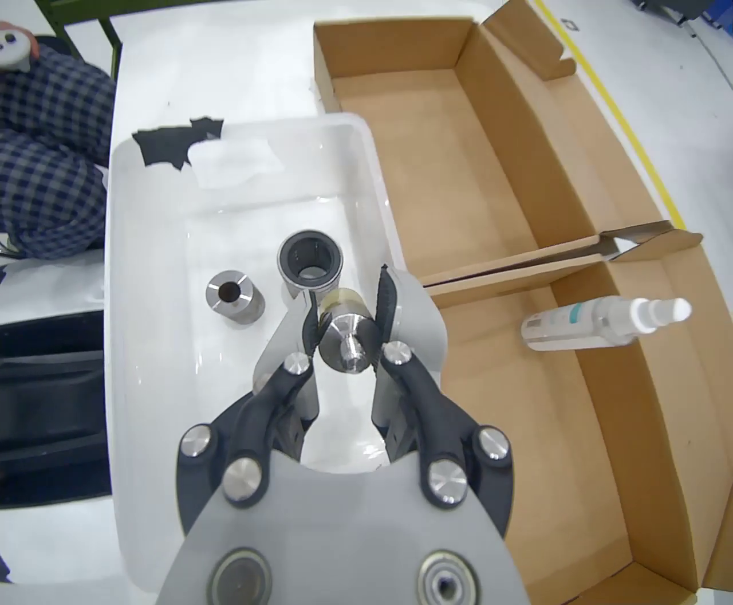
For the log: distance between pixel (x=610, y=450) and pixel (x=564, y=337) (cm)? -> approximately 15.5 cm
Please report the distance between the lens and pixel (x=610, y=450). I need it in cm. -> approximately 26.3 cm
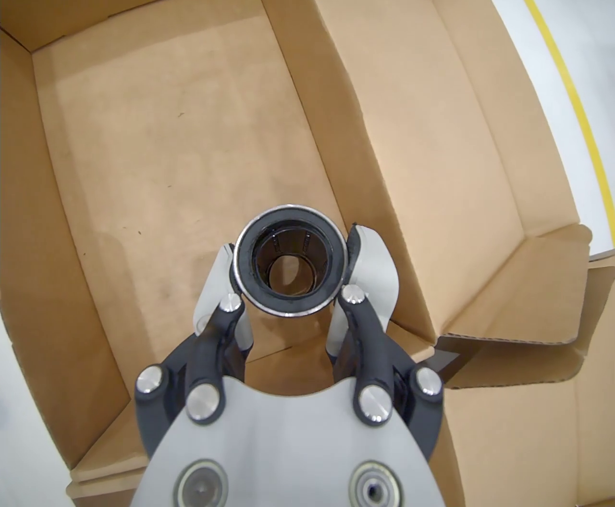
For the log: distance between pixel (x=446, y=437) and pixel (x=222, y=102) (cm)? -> approximately 27.5 cm
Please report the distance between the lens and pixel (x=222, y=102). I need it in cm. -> approximately 17.9 cm
